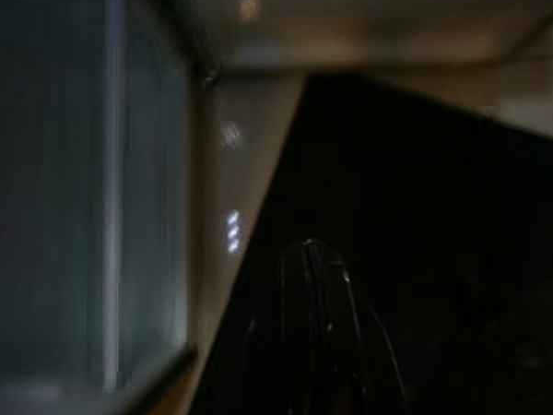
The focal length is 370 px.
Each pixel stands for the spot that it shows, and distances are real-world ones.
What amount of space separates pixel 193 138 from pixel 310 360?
24.40 inches

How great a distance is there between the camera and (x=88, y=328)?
14.90 inches

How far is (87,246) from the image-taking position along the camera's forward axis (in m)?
0.398

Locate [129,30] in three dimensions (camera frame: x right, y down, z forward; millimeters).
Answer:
(-175, -211, 438)

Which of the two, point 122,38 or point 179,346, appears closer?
point 122,38

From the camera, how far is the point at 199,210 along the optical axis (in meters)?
0.674

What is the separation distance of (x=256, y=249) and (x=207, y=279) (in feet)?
0.337

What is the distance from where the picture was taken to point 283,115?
0.694 meters

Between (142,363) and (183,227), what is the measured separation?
21.6 centimetres

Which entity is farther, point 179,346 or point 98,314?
point 179,346

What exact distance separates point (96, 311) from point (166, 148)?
0.281 metres

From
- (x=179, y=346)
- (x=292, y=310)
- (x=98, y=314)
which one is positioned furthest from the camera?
(x=179, y=346)

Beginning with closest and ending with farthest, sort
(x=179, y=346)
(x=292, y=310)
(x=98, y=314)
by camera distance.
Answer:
1. (x=292, y=310)
2. (x=98, y=314)
3. (x=179, y=346)

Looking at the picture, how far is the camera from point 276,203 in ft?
2.193

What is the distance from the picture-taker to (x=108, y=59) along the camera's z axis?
39.5 cm

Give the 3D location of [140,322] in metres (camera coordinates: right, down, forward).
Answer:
(-0.184, 0.155, 0.497)

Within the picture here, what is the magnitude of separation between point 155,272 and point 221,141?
10.84 inches

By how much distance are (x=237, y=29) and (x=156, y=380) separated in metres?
0.505

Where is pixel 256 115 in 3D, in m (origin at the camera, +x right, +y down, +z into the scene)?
(-0.037, -0.174, 0.696)

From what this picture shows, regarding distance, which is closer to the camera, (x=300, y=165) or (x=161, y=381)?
(x=161, y=381)

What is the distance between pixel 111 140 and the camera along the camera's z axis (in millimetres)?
386

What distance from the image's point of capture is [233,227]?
2.188 feet

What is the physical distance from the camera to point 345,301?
75mm
